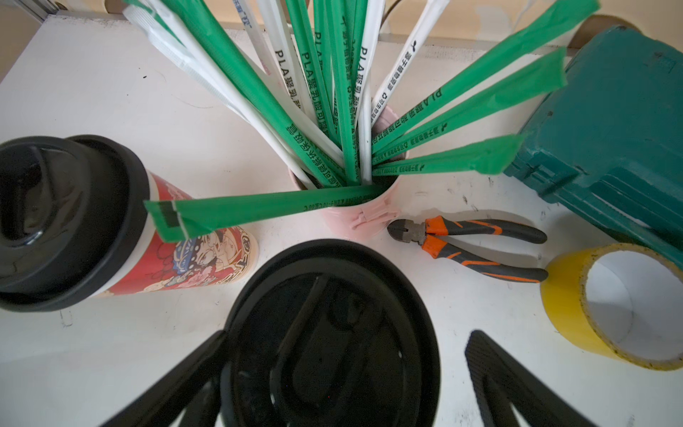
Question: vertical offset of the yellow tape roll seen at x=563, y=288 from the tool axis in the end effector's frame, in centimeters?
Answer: You'd move 6.9 centimeters down.

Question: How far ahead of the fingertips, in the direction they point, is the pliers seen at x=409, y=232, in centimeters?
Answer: Estimated 16.2 centimeters.

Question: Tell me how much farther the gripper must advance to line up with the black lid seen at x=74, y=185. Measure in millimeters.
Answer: 45 millimeters more.

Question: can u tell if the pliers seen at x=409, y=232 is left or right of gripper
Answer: Going by the photo, right.

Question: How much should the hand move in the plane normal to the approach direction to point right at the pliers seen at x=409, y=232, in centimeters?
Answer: To center the pliers seen at x=409, y=232 on the tool axis, the gripper moves 6.7 centimeters right and 5.0 centimeters down.

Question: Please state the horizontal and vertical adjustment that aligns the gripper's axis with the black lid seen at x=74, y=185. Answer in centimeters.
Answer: The gripper should go 13.4 centimeters left and 4.5 centimeters up.

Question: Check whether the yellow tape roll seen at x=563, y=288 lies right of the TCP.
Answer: Yes.

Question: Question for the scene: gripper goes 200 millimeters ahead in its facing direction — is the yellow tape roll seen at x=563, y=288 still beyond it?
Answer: No.

